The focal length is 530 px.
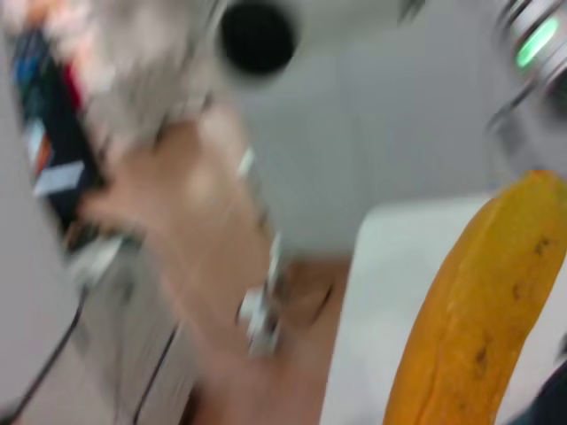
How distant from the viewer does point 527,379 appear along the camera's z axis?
502mm

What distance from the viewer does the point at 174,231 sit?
2385mm

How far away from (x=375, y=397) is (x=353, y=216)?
1.215 meters

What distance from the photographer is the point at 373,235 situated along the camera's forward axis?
2.520 ft

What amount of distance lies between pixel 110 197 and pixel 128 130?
0.484 m

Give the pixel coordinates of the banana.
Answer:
(478, 328)

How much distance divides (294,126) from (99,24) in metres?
1.749

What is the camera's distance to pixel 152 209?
2639mm

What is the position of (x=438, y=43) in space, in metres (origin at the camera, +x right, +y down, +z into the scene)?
(0.375, -0.432, 1.362)

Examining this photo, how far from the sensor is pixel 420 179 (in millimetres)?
1570

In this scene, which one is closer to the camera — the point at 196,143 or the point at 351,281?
the point at 351,281

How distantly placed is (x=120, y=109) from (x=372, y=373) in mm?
2861

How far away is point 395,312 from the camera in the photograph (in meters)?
0.626

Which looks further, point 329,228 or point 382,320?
point 329,228

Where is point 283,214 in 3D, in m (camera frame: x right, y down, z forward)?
(-0.018, -0.001, 1.813)

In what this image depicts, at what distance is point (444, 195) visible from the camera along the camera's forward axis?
1.571 m

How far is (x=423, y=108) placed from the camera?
145.9 centimetres

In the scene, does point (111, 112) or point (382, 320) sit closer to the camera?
point (382, 320)
